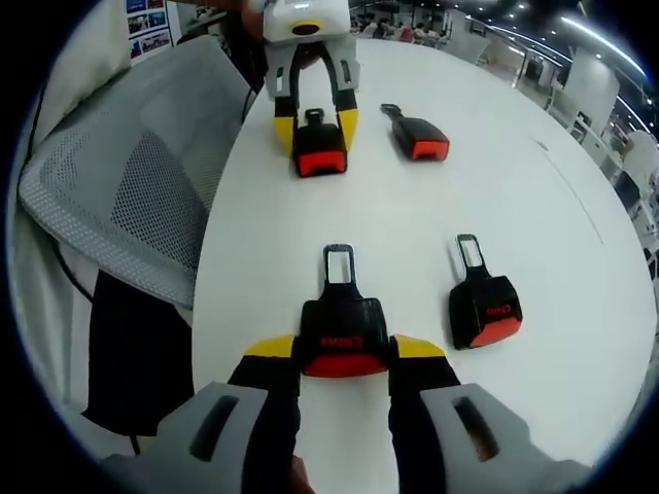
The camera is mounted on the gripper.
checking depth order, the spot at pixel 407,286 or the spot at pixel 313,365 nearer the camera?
spot at pixel 313,365
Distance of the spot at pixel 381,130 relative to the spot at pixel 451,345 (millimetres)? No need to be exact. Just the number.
278
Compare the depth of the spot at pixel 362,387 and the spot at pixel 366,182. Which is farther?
spot at pixel 366,182
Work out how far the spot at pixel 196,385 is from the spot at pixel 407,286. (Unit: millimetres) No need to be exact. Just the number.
177
